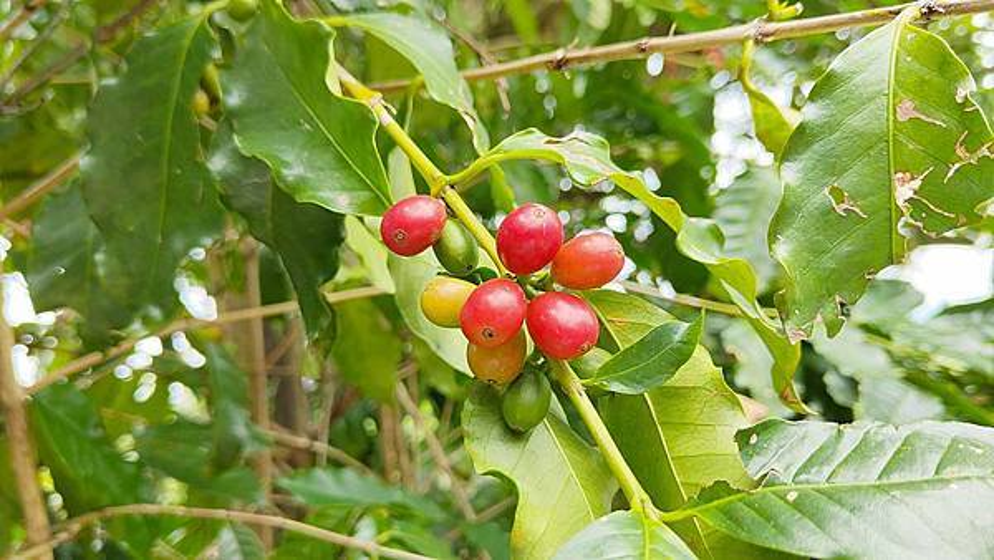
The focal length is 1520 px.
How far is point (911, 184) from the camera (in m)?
0.329
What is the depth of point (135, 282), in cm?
42.9
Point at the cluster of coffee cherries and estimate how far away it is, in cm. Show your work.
Location: (509, 297)
Edges: (403, 199), (579, 357)
Size in pixels = √((579 − 403)² + (357 − 199)²) = 237 px
Actual size ≈ 4.9 cm
Depth = focal length × actual size / size in pixels = 1520 × 4.9 / 237 = 31.4 cm
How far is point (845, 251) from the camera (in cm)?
32.6
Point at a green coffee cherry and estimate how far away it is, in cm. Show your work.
Location: (525, 401)
Edges: (514, 429), (539, 373)
Size in pixels = √((539 − 514)² + (429 − 373)²) = 61 px
Actual size ≈ 1.3 cm
Depth = focal length × actual size / size in pixels = 1520 × 1.3 / 61 = 32.4 cm
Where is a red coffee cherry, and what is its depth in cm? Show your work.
Location: (529, 237)
Edges: (507, 269), (550, 209)
Size in pixels = √((550 − 507)² + (269 − 209)²) = 74 px
Actual size ≈ 1.5 cm
Depth = focal length × actual size / size in pixels = 1520 × 1.5 / 74 = 30.8 cm
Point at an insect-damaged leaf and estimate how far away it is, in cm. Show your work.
Location: (877, 168)
Edges: (791, 333), (943, 42)
Size in pixels = √((943 − 791)² + (333 − 42)²) = 328 px
Actual size ≈ 7.1 cm
Depth = focal length × actual size / size in pixels = 1520 × 7.1 / 328 = 32.9 cm
